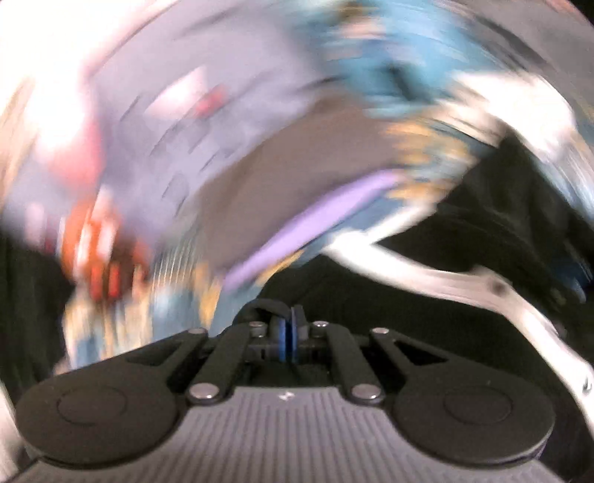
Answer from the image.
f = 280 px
The spot at pixel (398, 413) lies at roughly 2 inches from the camera.
The estimated depth of the spot at pixel (470, 258) from the camera is 13 inches.
Seen from the camera, the spot at pixel (216, 436) lies at a depth of 2 inches.
From the lens, the spot at pixel (241, 434) is about 2 inches away.
Measured from the camera, the closer of the spot at pixel (255, 474) and the spot at pixel (443, 373) is the spot at pixel (255, 474).
A string stretched from the spot at pixel (216, 436) to the spot at pixel (443, 373) would measure 2 inches.
